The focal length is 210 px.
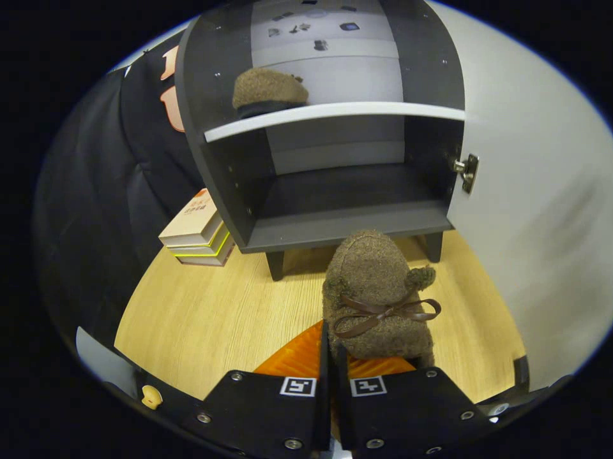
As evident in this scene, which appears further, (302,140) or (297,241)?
(302,140)

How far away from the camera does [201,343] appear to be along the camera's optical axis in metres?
0.290

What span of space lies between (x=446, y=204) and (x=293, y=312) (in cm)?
34.0

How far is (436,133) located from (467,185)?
0.445ft

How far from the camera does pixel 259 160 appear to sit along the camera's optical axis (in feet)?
1.312

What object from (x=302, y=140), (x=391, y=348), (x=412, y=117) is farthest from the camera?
(x=302, y=140)

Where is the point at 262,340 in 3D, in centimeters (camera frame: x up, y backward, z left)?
(-20.2, -28.6, 7.7)

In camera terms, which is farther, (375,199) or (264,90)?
(375,199)

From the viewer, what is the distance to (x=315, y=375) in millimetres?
72

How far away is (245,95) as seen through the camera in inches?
7.84

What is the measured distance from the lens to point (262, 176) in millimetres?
412

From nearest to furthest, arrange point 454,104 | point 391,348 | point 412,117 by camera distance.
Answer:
point 391,348 → point 454,104 → point 412,117

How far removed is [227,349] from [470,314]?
1.333 feet

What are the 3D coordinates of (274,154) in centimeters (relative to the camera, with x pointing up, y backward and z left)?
(21.4, -48.9, 8.3)

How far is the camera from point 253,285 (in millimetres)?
390

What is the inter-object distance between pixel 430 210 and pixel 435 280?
0.143 metres

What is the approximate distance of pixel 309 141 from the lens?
46.6 cm

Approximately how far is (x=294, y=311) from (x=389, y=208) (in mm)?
253

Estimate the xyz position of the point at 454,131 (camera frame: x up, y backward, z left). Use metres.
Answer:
(0.165, -0.207, -0.200)

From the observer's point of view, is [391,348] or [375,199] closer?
[391,348]

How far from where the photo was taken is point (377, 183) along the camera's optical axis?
40.6cm

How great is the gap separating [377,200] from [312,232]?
13.8 cm

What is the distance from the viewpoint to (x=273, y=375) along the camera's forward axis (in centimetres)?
6.7
